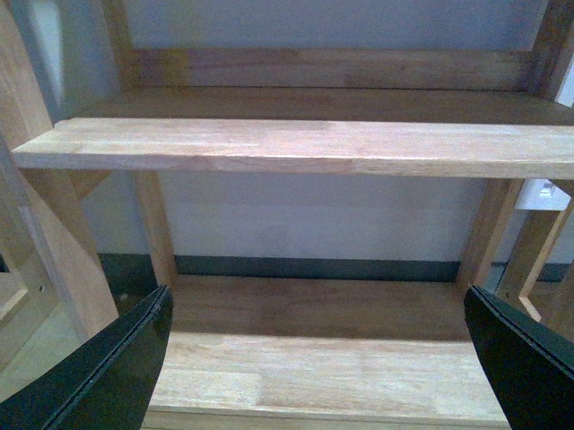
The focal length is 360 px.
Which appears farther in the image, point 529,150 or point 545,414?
point 529,150

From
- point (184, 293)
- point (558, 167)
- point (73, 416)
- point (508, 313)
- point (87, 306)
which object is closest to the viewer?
point (73, 416)

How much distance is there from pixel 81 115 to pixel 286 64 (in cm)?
28.5

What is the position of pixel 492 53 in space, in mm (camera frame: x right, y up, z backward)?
(298, 241, -512)

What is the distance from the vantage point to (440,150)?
12.86 inches

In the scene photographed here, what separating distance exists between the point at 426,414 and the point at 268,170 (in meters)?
0.45

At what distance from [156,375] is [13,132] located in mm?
340

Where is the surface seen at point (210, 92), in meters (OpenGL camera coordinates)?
(-0.110, 0.181, -0.510)

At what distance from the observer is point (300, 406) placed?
1.711 feet

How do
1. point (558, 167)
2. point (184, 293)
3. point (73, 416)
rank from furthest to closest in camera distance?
point (184, 293) > point (558, 167) > point (73, 416)

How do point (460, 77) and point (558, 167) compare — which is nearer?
point (558, 167)

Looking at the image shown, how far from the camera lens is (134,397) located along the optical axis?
3.09 inches

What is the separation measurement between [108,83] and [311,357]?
1.751 feet

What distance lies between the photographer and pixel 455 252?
723 mm

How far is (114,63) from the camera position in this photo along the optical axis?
511 mm

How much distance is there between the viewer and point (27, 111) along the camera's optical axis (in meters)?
0.33

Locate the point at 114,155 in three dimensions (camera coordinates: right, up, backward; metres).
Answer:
(-0.154, 0.057, -0.316)

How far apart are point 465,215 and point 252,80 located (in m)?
0.46

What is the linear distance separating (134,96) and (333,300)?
50.0 cm

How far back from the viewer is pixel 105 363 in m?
0.07

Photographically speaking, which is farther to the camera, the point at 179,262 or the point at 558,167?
the point at 179,262

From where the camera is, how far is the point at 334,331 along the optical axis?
0.65 m

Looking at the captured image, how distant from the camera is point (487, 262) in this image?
2.174 feet
